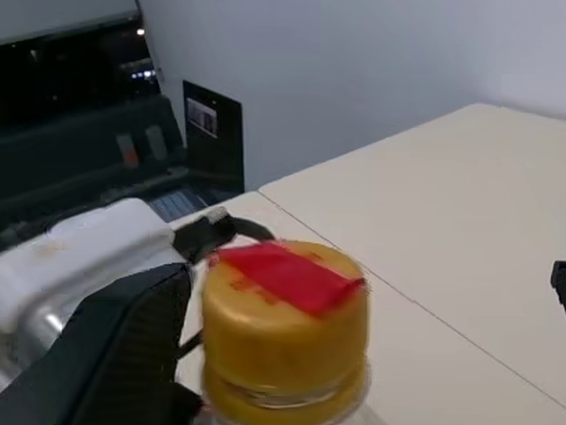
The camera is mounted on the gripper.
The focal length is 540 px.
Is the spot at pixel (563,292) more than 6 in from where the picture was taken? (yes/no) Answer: No
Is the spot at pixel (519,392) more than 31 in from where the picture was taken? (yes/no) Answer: No
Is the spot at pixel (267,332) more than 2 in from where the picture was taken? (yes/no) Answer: Yes
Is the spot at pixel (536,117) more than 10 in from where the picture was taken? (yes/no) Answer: Yes
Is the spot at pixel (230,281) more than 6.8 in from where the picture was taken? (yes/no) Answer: No
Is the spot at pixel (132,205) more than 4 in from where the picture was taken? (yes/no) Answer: Yes
